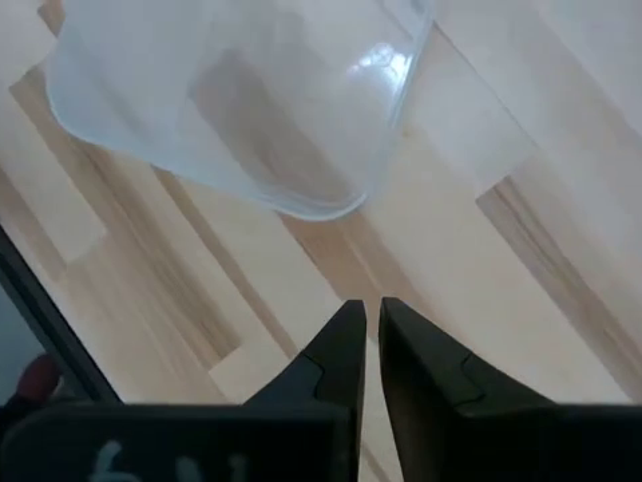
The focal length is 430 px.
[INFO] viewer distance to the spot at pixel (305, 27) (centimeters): 24.6
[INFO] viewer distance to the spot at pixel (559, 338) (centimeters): 22.7
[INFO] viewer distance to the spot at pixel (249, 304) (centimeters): 25.0
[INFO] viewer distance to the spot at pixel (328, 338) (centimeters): 7.9
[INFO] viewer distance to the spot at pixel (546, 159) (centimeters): 22.8
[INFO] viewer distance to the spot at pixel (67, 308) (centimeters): 26.7
